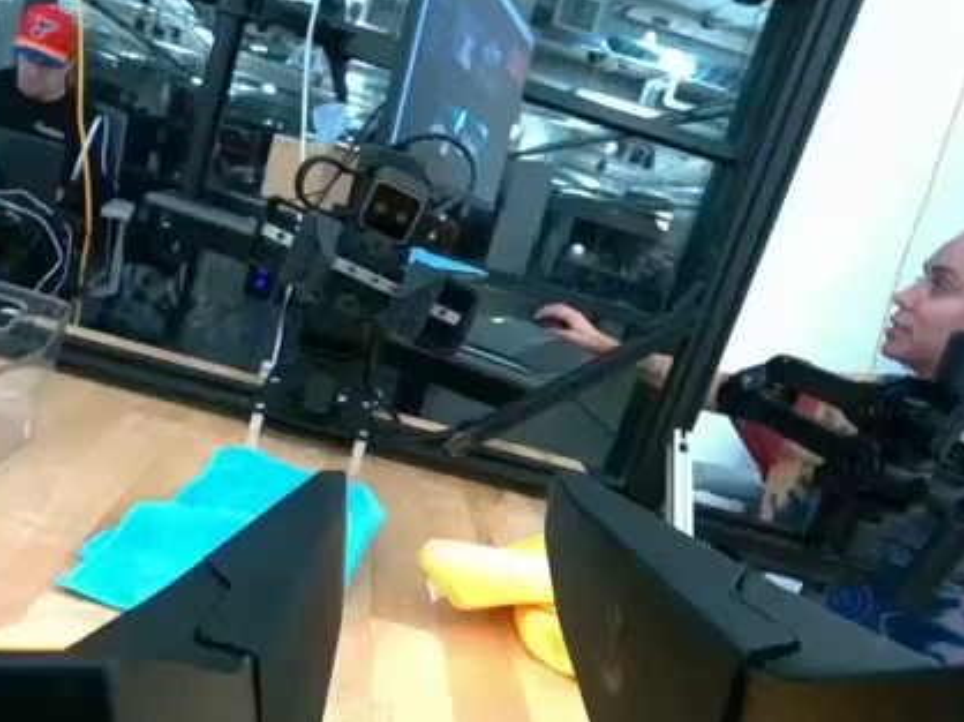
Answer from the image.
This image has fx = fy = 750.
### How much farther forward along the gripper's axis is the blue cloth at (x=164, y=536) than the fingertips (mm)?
Approx. 308 mm.

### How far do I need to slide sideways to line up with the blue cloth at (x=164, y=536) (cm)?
Best guess: 14.9 cm to the left.

